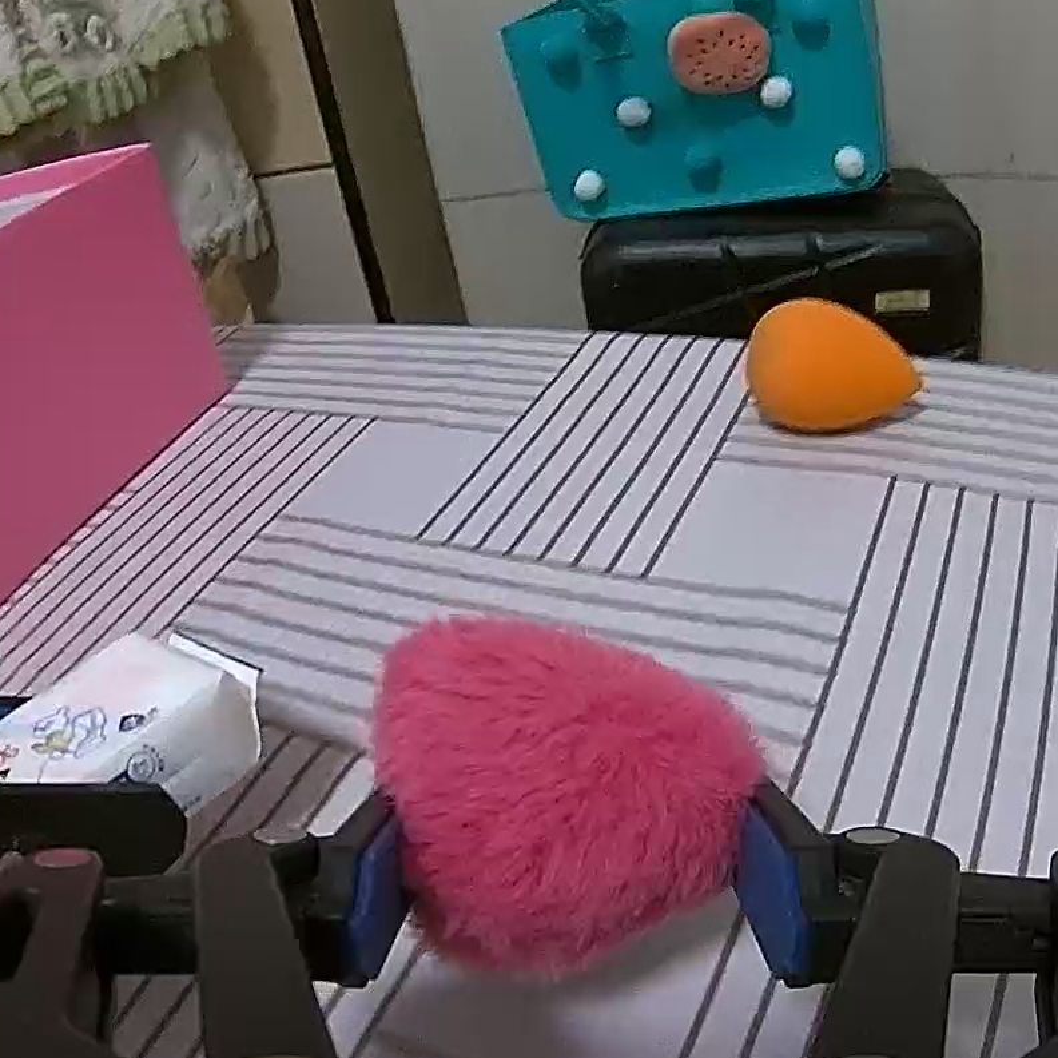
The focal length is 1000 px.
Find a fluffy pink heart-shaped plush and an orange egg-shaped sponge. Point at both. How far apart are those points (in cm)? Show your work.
Fluffy pink heart-shaped plush: pixel (563, 783), depth ≈ 12.3 cm
Orange egg-shaped sponge: pixel (830, 365), depth ≈ 28.4 cm
Difference in the image plane ≈ 11.7 cm
Depth difference = 28.4 − 12.3 = 16.1 cm
Distance = √(difference in the image plane² + depth difference²) = √(11.7² + 16.1²) = 19.9 cm
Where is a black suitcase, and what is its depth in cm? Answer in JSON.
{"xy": [783, 262], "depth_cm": 78.7}
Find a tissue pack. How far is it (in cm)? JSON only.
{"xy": [108, 723], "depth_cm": 17.6}
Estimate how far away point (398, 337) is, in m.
0.407
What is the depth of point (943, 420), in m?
0.298
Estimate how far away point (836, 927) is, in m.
0.094
